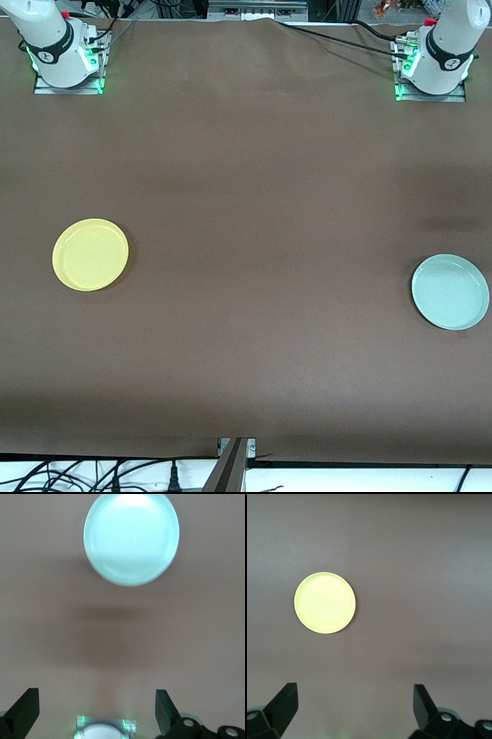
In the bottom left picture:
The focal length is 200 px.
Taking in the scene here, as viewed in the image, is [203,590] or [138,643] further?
[138,643]

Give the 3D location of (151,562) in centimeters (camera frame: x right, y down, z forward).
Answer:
(6.0, -11.2, 41.7)

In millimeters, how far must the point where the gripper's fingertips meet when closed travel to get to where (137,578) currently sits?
309

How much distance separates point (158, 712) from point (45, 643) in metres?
0.43

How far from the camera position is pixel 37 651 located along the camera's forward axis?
51.3 cm

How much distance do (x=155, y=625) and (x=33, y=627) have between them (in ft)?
0.99

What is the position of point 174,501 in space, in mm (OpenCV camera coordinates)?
(96, -212, 372)

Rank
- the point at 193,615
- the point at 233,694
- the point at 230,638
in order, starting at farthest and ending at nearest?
the point at 233,694
the point at 230,638
the point at 193,615

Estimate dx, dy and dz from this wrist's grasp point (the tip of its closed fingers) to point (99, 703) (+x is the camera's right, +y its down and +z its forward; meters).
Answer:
(-0.052, 0.207, 0.441)

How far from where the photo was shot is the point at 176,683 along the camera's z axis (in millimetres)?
570

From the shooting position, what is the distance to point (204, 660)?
536mm

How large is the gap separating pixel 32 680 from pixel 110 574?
0.39 m

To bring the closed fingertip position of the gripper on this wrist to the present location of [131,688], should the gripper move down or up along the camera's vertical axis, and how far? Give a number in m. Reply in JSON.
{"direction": "down", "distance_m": 0.145}

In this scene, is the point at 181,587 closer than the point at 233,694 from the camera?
Yes

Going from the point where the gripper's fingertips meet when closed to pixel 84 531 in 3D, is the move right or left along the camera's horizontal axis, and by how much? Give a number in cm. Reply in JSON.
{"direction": "left", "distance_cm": 5.5}

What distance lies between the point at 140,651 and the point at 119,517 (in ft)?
1.04

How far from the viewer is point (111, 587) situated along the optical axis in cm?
44.1

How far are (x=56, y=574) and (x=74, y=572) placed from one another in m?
0.04

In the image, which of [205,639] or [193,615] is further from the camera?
[205,639]

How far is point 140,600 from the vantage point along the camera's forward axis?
17.98 inches

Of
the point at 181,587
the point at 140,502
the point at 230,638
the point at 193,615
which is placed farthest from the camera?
the point at 230,638

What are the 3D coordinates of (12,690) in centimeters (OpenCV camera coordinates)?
(-33.4, 22.4, 57.4)

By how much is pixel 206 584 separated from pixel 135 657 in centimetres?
24.9

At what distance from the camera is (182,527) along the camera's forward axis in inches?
15.44

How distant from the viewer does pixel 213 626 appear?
49.2 cm

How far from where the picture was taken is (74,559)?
413mm

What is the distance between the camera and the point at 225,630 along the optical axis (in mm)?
498
